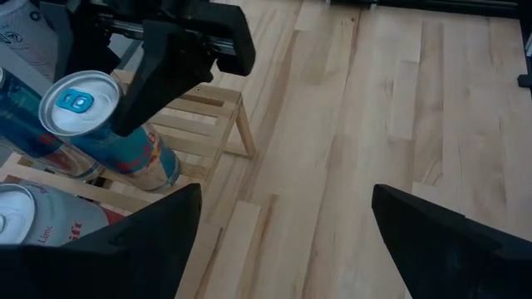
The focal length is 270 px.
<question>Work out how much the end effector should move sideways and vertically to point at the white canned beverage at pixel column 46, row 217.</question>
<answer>left 15.0 cm, down 4.1 cm</answer>
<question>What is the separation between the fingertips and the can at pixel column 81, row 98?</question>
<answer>16.1 cm</answer>
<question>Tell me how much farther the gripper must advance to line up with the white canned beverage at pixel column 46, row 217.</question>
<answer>4.7 cm</answer>
